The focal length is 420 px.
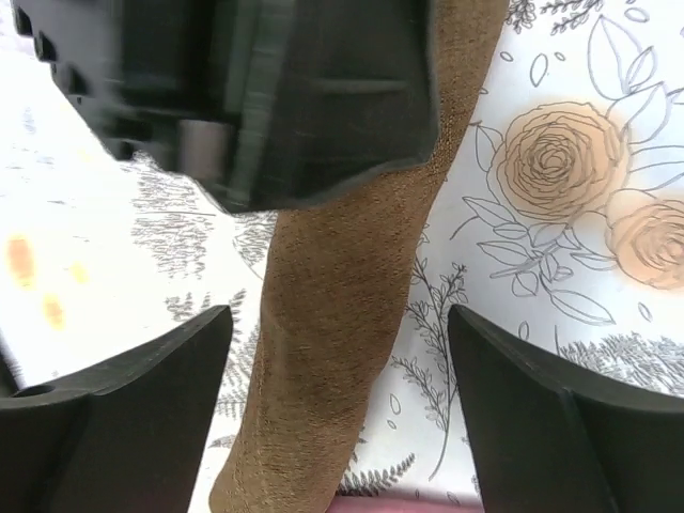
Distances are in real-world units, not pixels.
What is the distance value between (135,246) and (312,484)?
0.148 m

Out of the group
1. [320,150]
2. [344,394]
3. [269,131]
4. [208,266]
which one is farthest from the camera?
[208,266]

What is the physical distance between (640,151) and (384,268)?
87mm

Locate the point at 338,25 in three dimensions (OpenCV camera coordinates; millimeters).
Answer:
(-1, -46, 80)

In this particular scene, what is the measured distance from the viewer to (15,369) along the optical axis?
281 mm

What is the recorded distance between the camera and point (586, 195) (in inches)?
5.32

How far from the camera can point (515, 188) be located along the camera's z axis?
143mm

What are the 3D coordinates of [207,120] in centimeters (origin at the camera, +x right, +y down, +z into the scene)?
(-2.0, -2.1, 6.3)

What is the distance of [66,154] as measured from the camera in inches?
9.09

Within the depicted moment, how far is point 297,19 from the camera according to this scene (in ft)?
0.191

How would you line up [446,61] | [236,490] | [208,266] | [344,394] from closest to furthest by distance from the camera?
[446,61] < [344,394] < [236,490] < [208,266]

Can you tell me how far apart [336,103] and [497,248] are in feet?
0.284

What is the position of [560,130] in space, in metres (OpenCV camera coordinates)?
(0.071, -0.042, 0.135)

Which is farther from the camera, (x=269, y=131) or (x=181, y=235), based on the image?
(x=181, y=235)

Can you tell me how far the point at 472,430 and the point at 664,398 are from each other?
0.194ft

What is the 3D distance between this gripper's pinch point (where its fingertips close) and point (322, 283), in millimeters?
22

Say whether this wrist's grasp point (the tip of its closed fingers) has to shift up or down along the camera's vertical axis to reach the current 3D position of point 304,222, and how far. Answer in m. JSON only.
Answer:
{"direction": "up", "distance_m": 0.031}

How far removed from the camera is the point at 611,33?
12.6cm

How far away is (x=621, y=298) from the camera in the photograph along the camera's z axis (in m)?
0.135

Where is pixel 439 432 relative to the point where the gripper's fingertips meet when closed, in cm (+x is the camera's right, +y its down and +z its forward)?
(4.0, 4.9, 1.8)

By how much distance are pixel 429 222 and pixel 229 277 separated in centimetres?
9.7

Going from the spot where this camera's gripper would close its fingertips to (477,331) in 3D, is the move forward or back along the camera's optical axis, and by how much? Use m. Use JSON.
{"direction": "back", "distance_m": 0.031}

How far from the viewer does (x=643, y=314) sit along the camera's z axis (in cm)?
13.4

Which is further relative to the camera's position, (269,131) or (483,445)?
(483,445)

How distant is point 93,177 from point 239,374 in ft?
0.436

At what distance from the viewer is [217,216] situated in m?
0.195

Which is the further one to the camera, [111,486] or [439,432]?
[439,432]
